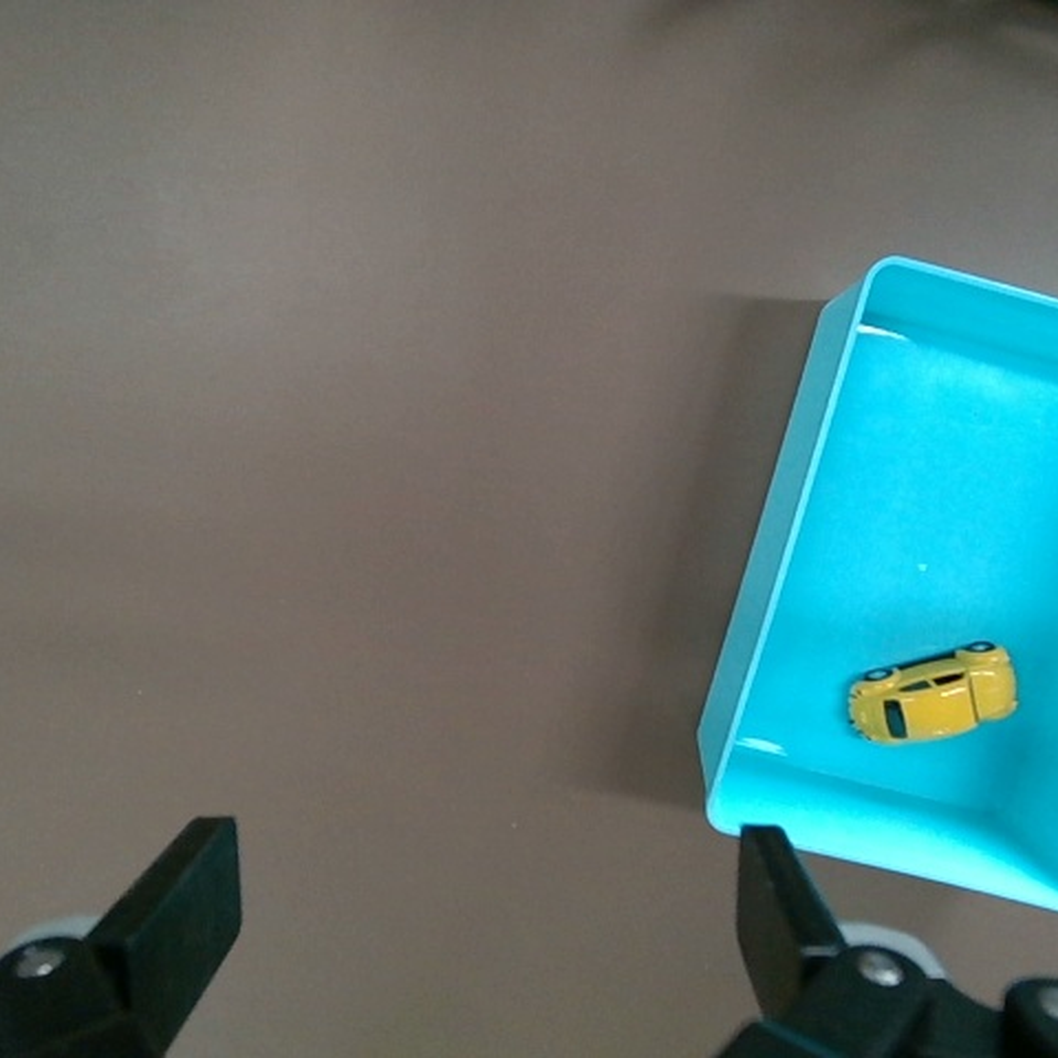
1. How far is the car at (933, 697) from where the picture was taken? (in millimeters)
~534 mm
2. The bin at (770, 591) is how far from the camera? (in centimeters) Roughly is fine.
~47 cm
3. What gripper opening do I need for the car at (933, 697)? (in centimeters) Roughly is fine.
~5 cm
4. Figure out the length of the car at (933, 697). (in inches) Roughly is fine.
~4 in
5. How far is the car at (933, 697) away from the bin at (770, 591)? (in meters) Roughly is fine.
~0.16 m
